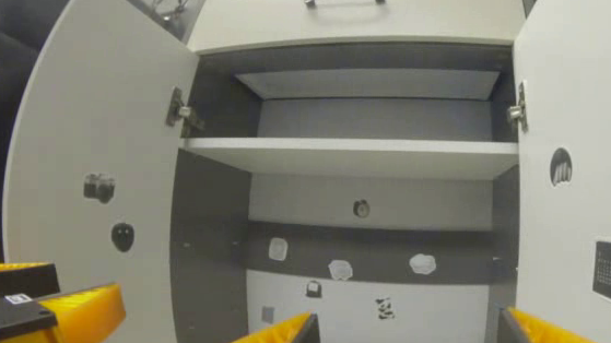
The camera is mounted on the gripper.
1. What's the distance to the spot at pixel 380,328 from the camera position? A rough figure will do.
61 centimeters
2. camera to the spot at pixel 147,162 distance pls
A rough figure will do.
43 centimeters
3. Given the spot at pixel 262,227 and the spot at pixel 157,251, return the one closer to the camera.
the spot at pixel 157,251
